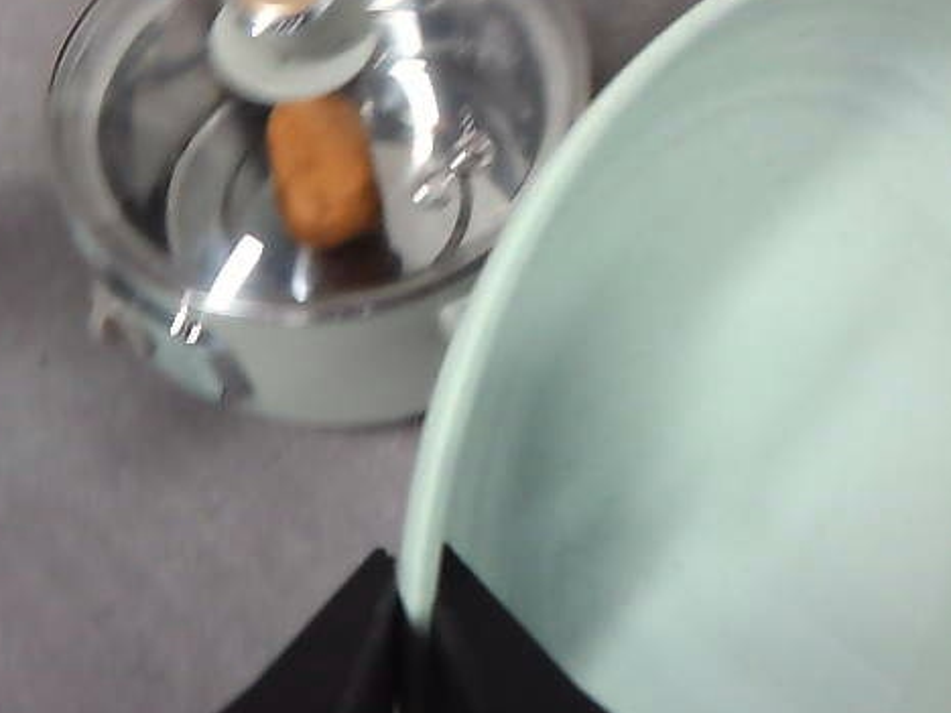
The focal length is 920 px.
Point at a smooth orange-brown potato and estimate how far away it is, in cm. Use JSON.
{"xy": [322, 167], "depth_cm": 43.7}
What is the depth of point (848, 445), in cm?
18.0
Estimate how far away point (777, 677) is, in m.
0.174
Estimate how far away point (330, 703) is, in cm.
8.4
